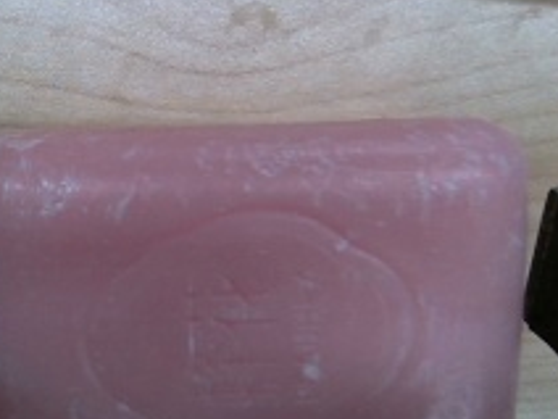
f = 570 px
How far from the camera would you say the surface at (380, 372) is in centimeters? Approximately 7.5 cm.
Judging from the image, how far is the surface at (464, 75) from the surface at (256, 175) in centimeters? 5.4 cm
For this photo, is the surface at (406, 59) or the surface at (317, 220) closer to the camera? Should be the surface at (317, 220).
